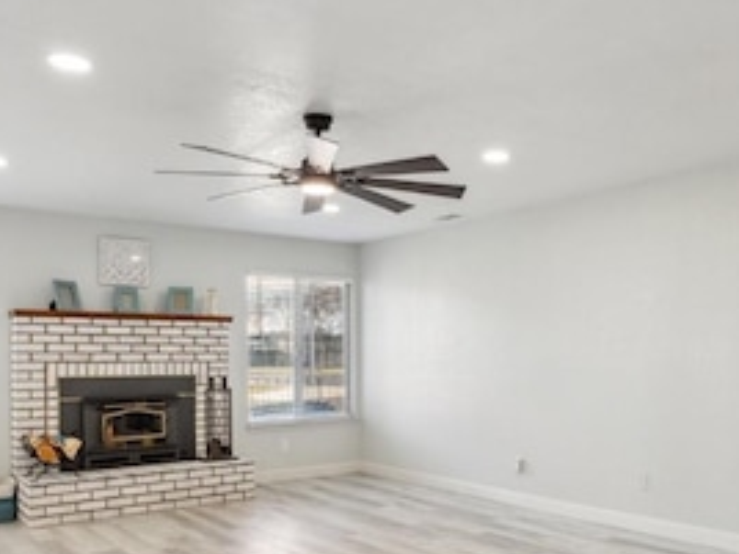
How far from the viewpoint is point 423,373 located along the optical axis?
7.82m

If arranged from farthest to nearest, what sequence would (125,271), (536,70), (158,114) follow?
(125,271), (158,114), (536,70)

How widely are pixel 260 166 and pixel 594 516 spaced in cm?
356

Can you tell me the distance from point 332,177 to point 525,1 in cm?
153

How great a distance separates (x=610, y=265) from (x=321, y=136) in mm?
2653

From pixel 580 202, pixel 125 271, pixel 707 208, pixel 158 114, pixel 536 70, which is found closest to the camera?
pixel 536 70

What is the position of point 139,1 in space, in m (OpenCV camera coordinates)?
(-0.79, -0.96, 3.09)

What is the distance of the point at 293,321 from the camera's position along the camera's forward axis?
8.52 meters

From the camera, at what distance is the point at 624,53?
3357mm

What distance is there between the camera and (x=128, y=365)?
722cm

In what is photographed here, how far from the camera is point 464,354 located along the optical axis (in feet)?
23.9

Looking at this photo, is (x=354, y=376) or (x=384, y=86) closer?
(x=384, y=86)

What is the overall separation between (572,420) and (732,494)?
4.97 feet

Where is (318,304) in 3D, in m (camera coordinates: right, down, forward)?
(-0.50, 0.34, 8.70)

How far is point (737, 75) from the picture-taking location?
11.6 ft

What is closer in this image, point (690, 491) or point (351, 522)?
point (690, 491)

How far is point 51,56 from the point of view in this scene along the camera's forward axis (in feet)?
12.0

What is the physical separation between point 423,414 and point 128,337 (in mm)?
2806

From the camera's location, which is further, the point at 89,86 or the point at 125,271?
the point at 125,271

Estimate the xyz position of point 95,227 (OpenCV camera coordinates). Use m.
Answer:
(-2.33, -0.38, 7.36)

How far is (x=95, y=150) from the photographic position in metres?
5.12

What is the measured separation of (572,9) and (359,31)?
32.5 inches

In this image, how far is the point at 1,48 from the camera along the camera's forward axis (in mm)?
3584
